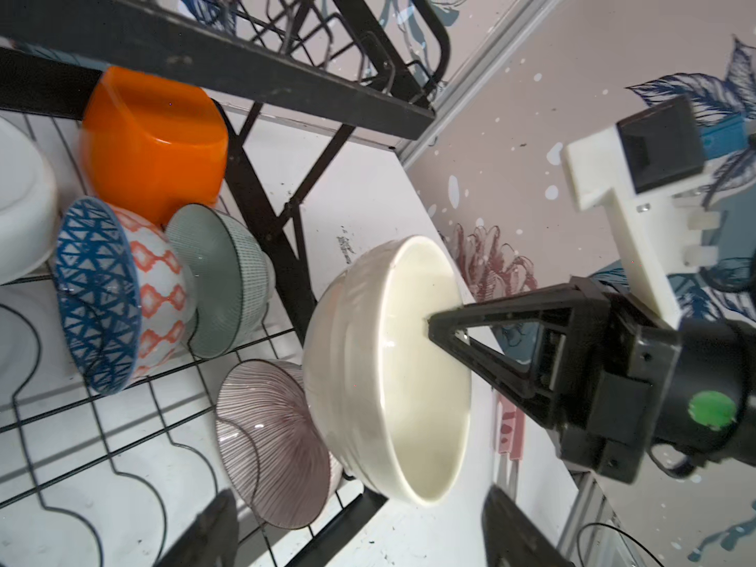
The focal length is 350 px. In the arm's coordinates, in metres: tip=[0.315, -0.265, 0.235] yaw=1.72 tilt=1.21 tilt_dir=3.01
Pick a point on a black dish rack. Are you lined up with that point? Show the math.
Black dish rack: pixel (18, 395)
Going straight down, the gripper lands at: (159, 559)
Error right in the image ~ -0.111 m
Error up in the image ~ 0.079 m
Image right, in the arm's axes = (cos(yaw), sin(yaw)) = (cos(1.72), sin(1.72)) = (-0.149, 0.989)
Image up, in the arm's axes = (-sin(yaw), cos(yaw)) = (-0.989, -0.149)
Move = error right * image right + error up * image up = -0.111 * (-0.149, 0.989) + 0.079 * (-0.989, -0.149) = (-0.062, -0.122) m
New position = tip + move = (0.315, -0.265) + (-0.062, -0.122) = (0.253, -0.387) m
Distance to move = sqrt((-0.062)**2 + (-0.122)**2) = 0.137 m
Lined up (within 0.02 m)? 0.137 >= 0.02, so no
